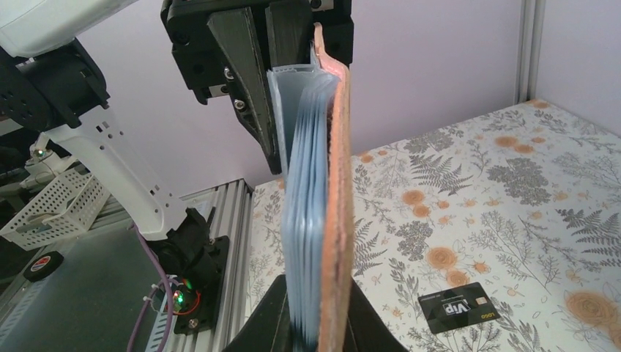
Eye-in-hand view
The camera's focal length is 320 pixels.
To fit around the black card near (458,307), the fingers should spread 1.9 in.
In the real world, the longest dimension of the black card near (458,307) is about 3.3 in.
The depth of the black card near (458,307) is 16.0 in.
